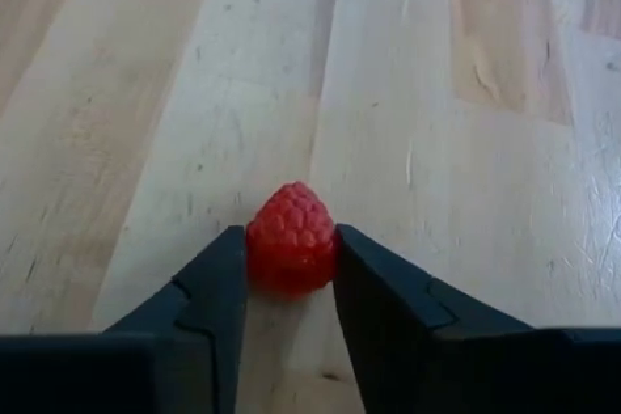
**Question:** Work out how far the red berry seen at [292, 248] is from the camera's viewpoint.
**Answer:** approximately 9.7 cm

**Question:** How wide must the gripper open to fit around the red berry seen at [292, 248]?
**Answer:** approximately 2.0 cm

